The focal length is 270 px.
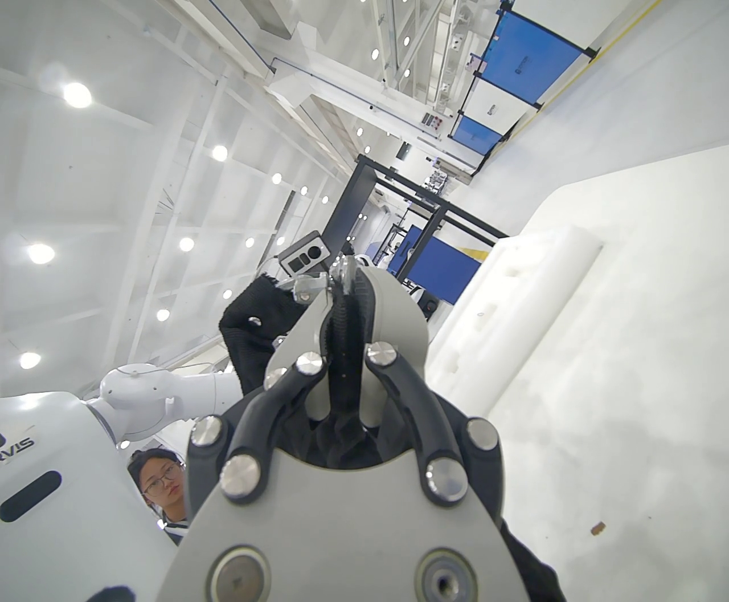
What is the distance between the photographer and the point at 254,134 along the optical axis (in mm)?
4181

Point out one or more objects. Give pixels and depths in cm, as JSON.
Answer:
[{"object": "white foam tray", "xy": [529, 296], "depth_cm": 31.6}]

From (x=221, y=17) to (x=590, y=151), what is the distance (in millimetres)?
3718

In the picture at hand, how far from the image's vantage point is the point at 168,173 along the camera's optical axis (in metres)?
3.398

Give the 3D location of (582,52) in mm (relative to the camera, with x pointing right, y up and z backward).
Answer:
(2048, 2135, -2274)

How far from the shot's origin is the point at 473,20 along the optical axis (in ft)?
13.124

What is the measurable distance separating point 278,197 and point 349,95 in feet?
7.996

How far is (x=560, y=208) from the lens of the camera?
439 millimetres

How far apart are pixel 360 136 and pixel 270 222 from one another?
8.283ft

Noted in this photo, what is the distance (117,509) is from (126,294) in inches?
165.93

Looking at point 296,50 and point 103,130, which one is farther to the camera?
point 296,50

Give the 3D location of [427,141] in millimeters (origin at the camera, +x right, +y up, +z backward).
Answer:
(891, 1925, -3601)

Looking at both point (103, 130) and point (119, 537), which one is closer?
point (119, 537)

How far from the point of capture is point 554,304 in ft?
1.012

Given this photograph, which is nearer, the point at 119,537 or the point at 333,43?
the point at 119,537

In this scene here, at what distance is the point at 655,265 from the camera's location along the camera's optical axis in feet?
0.720

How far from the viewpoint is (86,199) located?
9.016 feet

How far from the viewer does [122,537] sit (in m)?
0.290
